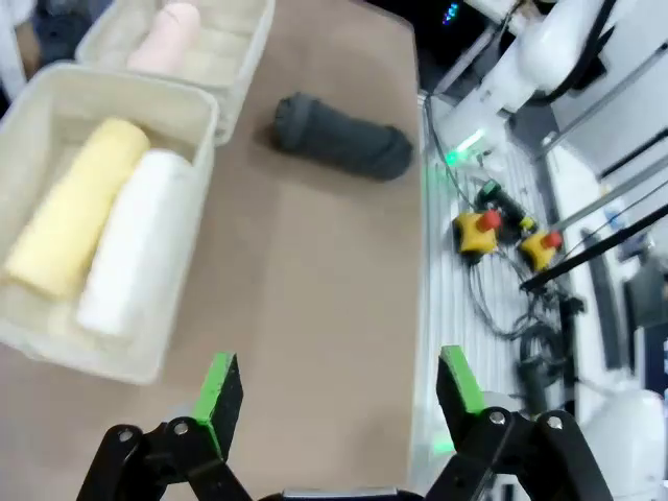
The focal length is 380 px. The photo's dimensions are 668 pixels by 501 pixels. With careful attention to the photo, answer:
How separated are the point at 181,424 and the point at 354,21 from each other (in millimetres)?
869

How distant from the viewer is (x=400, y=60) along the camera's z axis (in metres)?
0.739

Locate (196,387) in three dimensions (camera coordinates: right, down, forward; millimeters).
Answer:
(-147, 141, 372)

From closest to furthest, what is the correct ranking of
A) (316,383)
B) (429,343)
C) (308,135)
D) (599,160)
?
(316,383), (308,135), (429,343), (599,160)

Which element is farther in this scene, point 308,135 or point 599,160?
point 599,160

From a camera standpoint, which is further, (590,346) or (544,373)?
(590,346)

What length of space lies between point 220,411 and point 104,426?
316 millimetres

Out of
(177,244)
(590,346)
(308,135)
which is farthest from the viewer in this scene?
(590,346)

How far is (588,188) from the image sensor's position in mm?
1109

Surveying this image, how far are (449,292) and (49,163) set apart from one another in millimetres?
718

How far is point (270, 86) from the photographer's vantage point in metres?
0.561

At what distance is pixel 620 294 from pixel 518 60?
2.671 feet

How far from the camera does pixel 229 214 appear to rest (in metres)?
0.461

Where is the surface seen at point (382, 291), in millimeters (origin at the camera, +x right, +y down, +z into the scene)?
(66, 47, 505)

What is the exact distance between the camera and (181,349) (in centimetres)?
38.0

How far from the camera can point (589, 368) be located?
0.774 meters

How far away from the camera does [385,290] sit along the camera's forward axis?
0.507 m

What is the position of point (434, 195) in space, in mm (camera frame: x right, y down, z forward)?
(230, -138, 828)

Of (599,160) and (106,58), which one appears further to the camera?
(599,160)

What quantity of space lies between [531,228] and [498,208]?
0.364ft

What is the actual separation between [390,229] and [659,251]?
1.064m

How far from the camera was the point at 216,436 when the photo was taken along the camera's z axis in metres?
0.100

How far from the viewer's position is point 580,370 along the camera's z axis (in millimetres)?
760
